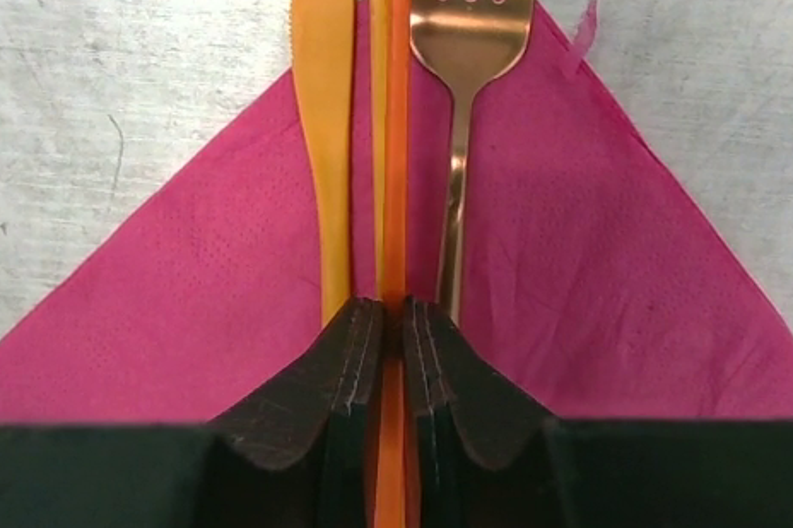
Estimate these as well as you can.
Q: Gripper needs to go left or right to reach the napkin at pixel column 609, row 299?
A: right
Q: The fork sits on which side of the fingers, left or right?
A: right
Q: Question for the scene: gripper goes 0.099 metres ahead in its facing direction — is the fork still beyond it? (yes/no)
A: No
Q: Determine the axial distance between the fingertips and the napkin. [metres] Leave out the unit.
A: 0.008
